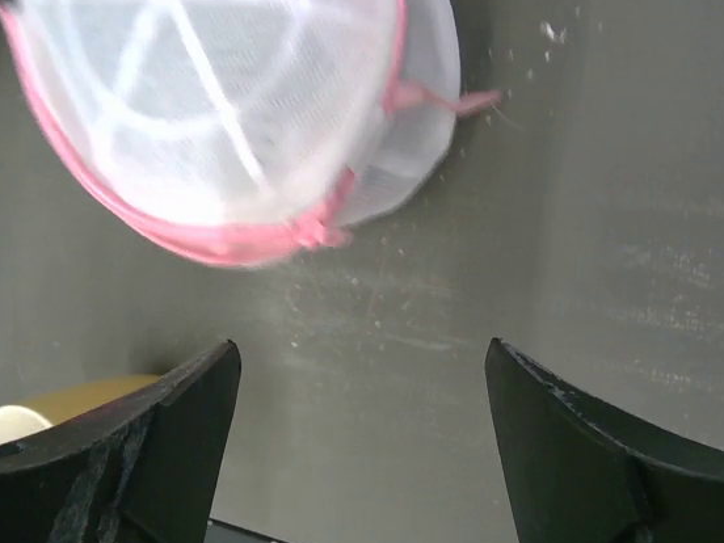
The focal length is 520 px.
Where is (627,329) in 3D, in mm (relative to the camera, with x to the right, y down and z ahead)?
(130, 29, 247)

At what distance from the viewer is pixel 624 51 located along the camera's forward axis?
0.238 metres

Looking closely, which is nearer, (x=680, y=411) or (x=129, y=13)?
(x=129, y=13)

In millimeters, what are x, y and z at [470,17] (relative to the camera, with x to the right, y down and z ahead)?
(55, -130, 263)

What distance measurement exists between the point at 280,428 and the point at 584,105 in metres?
0.254

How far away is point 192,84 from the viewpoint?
6.78 inches

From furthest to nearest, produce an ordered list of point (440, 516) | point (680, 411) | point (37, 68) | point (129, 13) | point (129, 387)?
point (129, 387)
point (440, 516)
point (680, 411)
point (37, 68)
point (129, 13)

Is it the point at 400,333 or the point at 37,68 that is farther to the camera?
the point at 400,333

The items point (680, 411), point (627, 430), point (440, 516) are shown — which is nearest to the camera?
point (627, 430)

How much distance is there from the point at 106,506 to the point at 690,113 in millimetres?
266

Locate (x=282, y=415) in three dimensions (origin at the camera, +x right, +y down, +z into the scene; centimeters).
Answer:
(-5.0, 9.1, 32.5)

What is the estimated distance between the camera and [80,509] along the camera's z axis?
6.7 centimetres

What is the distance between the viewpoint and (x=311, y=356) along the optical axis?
31.4 centimetres

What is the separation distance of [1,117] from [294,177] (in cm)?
34.3

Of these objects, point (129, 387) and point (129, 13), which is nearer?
point (129, 13)

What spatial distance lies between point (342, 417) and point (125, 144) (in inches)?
7.73

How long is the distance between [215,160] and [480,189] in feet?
0.471

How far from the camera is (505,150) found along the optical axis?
0.858 feet

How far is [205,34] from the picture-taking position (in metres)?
0.168

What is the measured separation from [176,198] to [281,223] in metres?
0.039

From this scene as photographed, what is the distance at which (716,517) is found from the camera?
1.98 inches

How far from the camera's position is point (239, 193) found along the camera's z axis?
0.597ft

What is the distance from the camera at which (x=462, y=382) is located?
280 mm
